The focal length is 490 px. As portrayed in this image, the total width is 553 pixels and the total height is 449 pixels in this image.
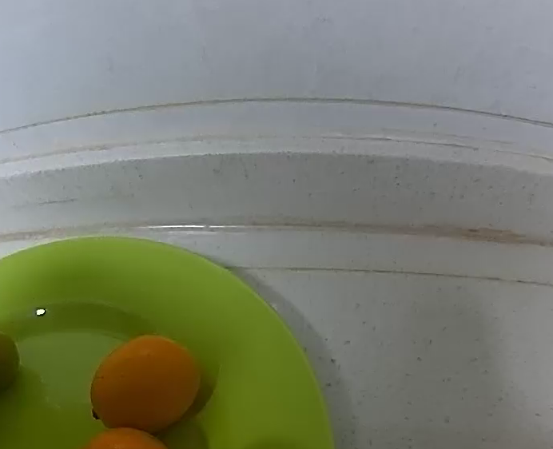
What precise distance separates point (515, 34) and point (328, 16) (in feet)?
0.267

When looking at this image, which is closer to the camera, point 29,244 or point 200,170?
point 200,170

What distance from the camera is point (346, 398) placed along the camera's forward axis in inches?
6.89

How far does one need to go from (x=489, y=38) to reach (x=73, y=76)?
0.186 metres

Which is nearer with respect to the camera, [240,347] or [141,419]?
[141,419]

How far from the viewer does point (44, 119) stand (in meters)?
0.230

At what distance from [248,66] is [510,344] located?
0.163 metres

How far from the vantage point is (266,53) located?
20.8 cm

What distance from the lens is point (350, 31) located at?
199 mm

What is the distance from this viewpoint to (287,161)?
22.7 cm

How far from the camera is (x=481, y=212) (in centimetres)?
23.4

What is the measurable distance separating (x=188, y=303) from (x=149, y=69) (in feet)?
0.358

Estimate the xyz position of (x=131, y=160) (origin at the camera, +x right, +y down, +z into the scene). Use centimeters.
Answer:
(-6.8, -3.3, 23.0)

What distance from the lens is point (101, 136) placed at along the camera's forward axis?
0.235 m

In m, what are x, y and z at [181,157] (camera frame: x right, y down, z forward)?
(-0.043, -0.032, 0.229)

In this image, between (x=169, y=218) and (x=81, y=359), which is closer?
(x=81, y=359)

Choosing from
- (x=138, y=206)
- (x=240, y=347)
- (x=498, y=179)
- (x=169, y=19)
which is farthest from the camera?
(x=138, y=206)

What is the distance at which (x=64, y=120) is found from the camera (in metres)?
0.232

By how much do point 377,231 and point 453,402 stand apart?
98 millimetres

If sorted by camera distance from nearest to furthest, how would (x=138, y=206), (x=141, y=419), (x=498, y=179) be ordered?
(x=141, y=419)
(x=498, y=179)
(x=138, y=206)

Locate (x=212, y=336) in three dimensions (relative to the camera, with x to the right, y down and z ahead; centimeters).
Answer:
(-2.4, 4.2, 18.0)

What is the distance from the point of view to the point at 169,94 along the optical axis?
0.223 m
